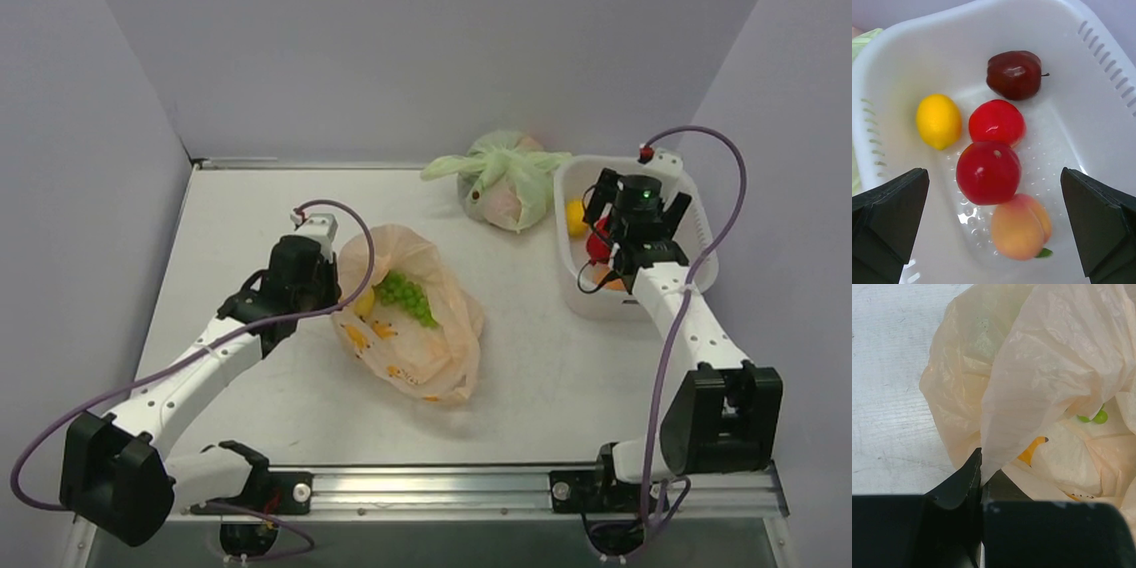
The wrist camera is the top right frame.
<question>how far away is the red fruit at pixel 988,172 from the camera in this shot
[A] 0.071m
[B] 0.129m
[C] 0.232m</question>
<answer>C</answer>
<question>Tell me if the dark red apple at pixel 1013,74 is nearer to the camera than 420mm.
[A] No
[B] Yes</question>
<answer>B</answer>
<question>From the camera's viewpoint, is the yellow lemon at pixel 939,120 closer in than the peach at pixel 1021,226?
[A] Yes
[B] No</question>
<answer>B</answer>
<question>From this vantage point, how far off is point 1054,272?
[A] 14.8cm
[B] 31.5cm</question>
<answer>B</answer>
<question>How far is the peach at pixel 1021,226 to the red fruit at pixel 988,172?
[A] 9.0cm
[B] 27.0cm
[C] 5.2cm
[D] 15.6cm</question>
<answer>A</answer>
